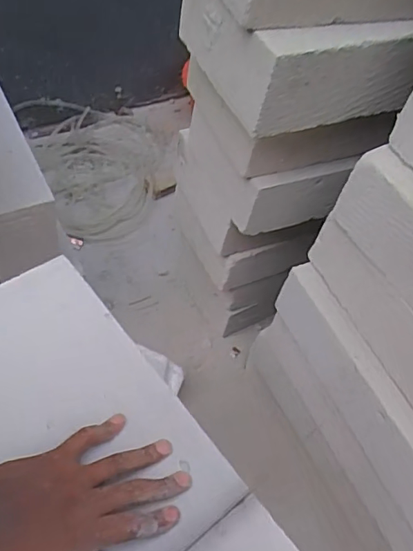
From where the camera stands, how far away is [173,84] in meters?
1.347

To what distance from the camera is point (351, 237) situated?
0.614 meters

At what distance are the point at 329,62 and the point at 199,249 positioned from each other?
42.3cm

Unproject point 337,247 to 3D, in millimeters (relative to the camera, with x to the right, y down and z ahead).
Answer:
(157, -34, 647)

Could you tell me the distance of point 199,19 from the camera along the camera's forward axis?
554mm

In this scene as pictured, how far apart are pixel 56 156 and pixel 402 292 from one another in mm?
947

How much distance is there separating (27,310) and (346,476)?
0.502 m

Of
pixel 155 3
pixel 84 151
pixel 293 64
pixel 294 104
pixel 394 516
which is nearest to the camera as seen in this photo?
pixel 293 64

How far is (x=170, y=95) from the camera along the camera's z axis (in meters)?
1.382

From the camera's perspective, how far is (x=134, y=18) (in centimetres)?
117.4

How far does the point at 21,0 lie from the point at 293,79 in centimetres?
81.2

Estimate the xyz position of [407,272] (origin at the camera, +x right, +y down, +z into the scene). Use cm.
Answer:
(20.5, -0.4, 55.4)

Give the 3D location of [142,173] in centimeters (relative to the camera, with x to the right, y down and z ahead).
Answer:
(-15.5, -24.7, 125.4)

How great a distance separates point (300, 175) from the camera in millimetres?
664

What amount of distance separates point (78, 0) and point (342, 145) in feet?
2.499

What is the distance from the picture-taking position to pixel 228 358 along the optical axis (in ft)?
3.453

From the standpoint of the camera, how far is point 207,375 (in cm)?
102.3

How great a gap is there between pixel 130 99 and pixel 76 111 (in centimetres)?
14.6

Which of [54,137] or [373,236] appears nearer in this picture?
[373,236]

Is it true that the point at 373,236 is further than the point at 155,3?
No

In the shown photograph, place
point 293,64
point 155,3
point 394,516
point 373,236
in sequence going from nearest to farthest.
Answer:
point 293,64
point 373,236
point 394,516
point 155,3

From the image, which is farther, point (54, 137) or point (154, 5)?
point (54, 137)

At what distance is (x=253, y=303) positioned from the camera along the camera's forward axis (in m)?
0.988
